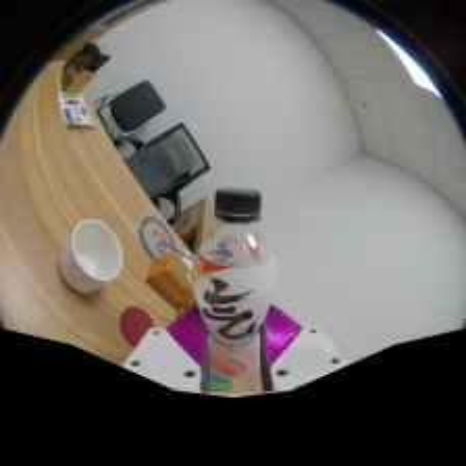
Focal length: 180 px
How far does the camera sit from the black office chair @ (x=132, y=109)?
95.7 centimeters
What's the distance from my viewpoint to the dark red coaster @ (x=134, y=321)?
27.5 centimeters
